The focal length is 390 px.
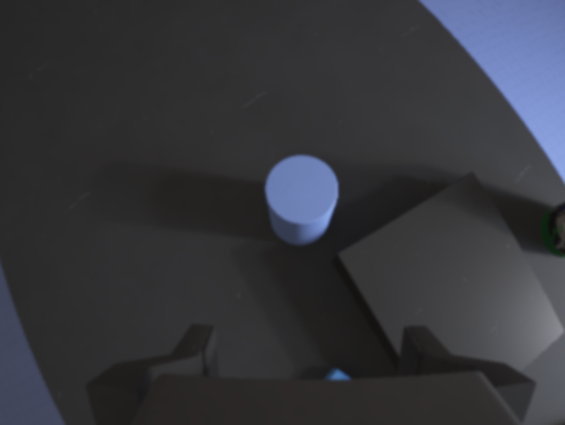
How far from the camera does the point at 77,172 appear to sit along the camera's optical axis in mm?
404

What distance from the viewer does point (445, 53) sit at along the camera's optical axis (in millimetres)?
438

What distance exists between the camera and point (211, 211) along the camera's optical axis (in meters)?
0.387

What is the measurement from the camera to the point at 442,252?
32.3 cm

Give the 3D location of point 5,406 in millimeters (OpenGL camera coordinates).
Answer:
(-838, -565, -875)

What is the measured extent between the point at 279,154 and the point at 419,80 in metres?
0.190

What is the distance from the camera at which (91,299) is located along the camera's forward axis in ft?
1.196

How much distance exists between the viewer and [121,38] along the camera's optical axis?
45.6 centimetres

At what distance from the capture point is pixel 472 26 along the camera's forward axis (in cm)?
119.7

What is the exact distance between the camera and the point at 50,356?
0.348m

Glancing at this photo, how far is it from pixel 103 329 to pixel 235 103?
0.276 metres

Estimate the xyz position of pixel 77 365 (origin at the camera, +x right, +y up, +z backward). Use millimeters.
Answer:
(-211, -154, -346)
